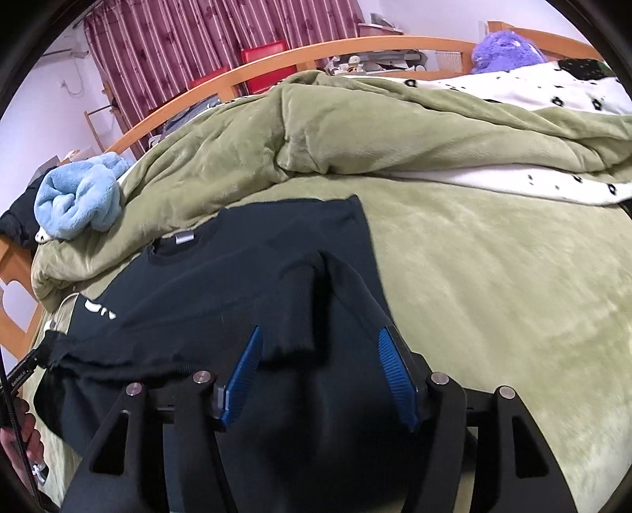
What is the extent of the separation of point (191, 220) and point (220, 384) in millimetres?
395

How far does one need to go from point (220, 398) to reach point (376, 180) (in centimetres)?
33.2

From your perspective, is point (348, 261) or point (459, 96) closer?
point (348, 261)

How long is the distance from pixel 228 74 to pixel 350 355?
85.1 centimetres

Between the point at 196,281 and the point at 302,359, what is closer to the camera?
the point at 302,359

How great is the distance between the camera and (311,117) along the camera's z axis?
32.8 centimetres

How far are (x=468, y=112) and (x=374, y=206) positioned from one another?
0.244 metres

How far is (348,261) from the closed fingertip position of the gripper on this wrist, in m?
0.114

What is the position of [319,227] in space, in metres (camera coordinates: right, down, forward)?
(-0.002, -0.044, 0.258)

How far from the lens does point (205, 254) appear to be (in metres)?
0.313

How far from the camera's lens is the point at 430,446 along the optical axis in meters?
0.048

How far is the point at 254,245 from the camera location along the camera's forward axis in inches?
11.52

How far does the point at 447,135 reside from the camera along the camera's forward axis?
25.9 centimetres

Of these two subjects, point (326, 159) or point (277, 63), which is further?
point (277, 63)

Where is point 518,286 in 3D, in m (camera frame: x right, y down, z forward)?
(0.185, 0.017, 0.172)

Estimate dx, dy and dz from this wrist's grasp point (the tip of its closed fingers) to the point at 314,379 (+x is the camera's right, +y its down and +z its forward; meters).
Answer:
(-0.006, 0.042, 0.030)

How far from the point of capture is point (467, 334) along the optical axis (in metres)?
0.164

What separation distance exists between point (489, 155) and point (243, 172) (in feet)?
1.256

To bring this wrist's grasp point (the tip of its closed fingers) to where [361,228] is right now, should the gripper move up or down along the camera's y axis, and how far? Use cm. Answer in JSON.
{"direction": "up", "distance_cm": 8.0}

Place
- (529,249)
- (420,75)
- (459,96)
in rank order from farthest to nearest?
(420,75) → (459,96) → (529,249)

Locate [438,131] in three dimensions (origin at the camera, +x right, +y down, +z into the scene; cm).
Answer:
(15.9, -18.6, 26.3)

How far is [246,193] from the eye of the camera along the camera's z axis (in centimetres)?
38.7

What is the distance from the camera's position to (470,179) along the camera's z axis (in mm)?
277

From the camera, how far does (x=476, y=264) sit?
202 millimetres

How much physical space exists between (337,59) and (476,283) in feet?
5.630

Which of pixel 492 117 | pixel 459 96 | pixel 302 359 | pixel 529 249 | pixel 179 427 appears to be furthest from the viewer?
pixel 459 96

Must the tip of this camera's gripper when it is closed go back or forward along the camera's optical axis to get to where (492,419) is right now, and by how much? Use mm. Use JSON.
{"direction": "back", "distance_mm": 74}
